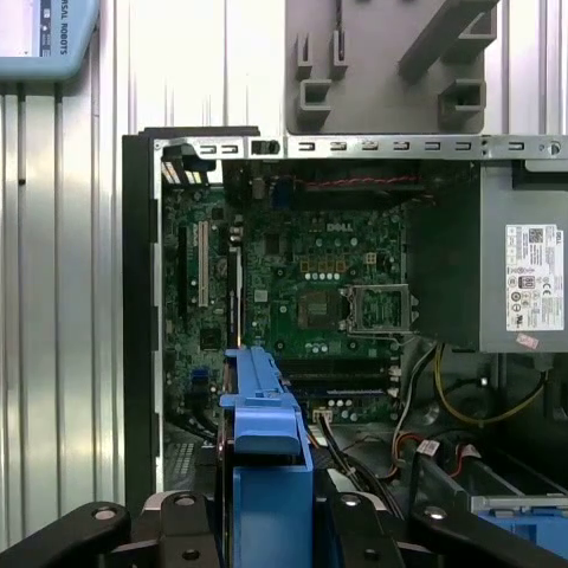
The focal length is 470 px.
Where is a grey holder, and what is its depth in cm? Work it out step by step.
Location: (380, 65)
Edges: (286, 66), (483, 66)
Span in pixels = 483 − 286 = 197 px
Real span ≈ 20.8 cm
Distance from the camera = focal length × real span / span in pixels = 470 × 20.8 / 197 = 49.6 cm
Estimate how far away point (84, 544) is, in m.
0.10
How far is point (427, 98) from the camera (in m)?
0.49
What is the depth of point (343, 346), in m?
0.49
